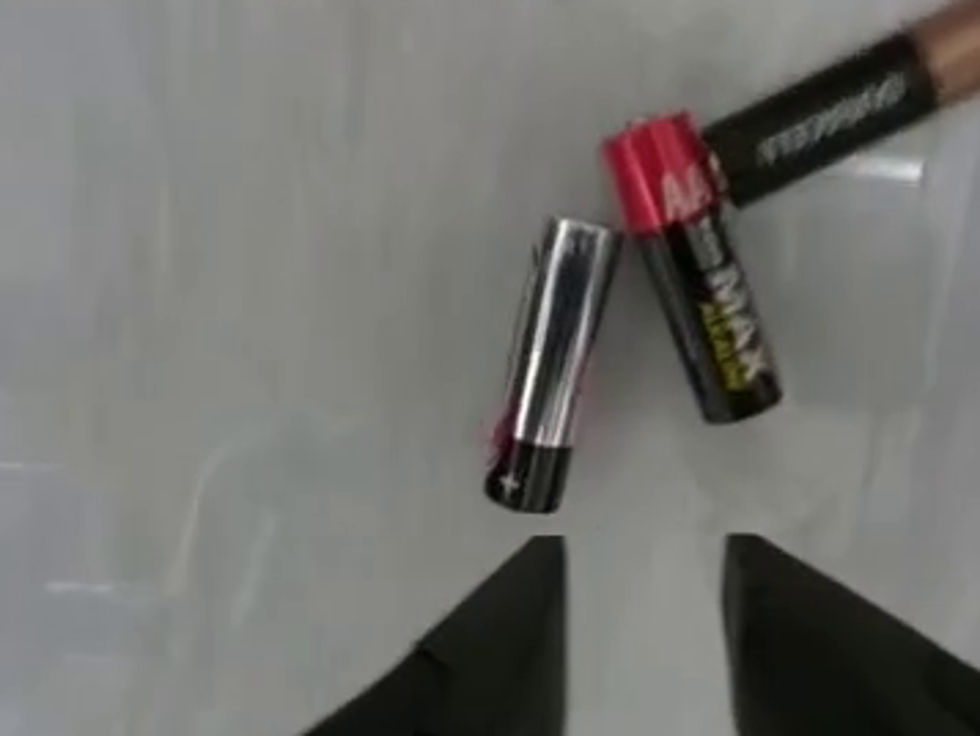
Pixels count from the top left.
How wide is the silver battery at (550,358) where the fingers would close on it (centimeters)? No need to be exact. 1 cm
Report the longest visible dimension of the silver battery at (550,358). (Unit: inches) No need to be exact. 2 in
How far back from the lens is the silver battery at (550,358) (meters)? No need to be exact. 0.14 m
